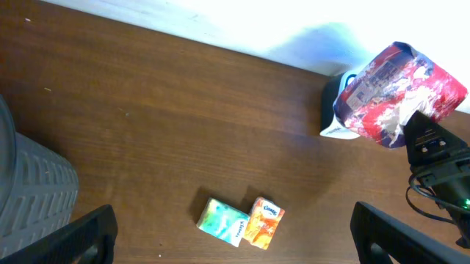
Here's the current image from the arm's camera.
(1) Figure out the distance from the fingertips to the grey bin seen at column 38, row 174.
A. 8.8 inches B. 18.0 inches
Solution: A
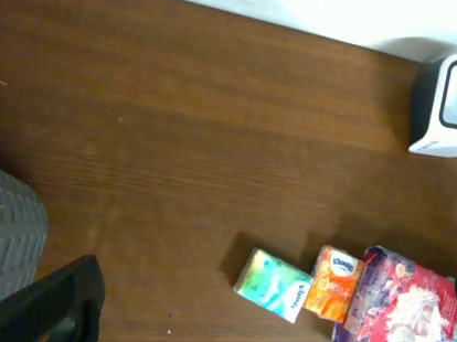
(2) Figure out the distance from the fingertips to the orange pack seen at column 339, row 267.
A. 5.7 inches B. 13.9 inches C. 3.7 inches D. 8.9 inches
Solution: B
